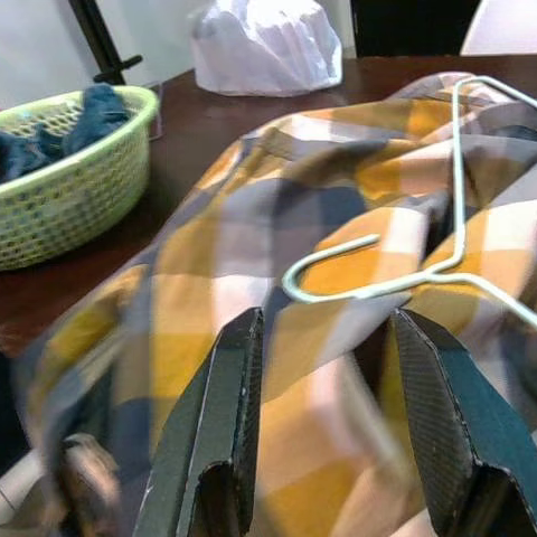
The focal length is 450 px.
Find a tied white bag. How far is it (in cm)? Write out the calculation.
Position in the image: (255, 47)
Edge pixels: (191, 48), (340, 48)
Span in pixels = 340 − 191 = 149 px
Physical span ≈ 21.7 cm
Distance from the camera = focal length × physical span / span in pixels = 450 × 21.7 / 149 = 65.5 cm
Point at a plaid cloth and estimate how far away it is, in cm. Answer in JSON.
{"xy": [320, 178], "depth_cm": 25.7}
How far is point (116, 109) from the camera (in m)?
0.447
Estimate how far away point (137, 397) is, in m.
0.181
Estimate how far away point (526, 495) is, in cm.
6.0
